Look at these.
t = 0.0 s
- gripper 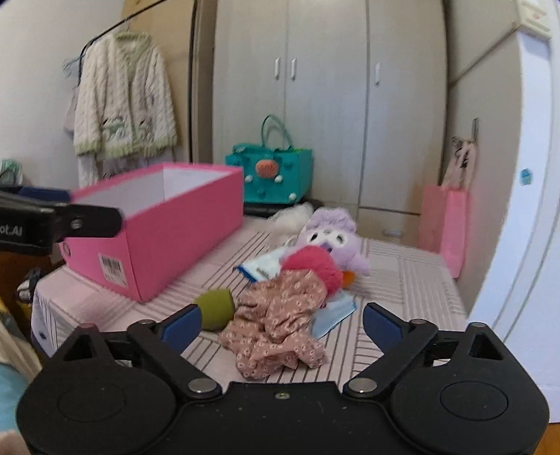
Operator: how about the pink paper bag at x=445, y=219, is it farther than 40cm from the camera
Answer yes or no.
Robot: Yes.
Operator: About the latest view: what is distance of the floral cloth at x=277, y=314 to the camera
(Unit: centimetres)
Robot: Around 23.3cm.
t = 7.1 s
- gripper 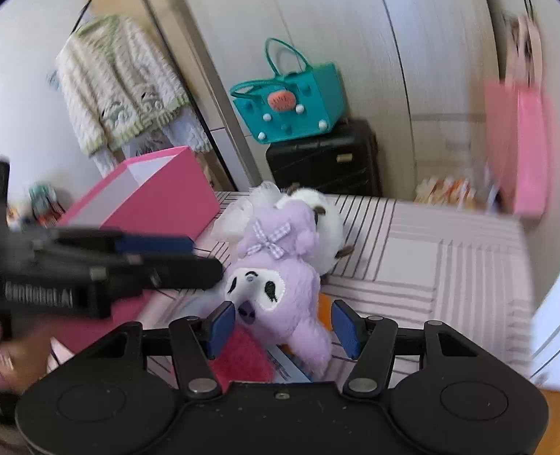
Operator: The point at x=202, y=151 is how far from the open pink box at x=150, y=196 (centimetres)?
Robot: Around 119.7cm.
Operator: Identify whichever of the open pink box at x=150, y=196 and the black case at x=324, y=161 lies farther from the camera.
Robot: The black case.
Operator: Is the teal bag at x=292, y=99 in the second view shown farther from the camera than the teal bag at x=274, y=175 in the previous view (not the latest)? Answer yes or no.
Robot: No.
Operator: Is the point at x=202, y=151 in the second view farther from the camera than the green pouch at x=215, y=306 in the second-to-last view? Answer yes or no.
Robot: Yes.
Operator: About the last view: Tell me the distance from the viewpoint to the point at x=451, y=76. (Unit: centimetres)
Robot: Around 66.1cm.
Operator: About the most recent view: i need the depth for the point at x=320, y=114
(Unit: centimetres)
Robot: Around 77.8cm.
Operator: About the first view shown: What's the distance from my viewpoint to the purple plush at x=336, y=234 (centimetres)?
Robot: Around 32.4cm.
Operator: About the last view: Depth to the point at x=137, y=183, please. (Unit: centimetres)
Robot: Around 46.9cm.
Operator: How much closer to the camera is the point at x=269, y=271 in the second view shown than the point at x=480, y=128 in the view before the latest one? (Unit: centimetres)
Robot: 46.1cm.
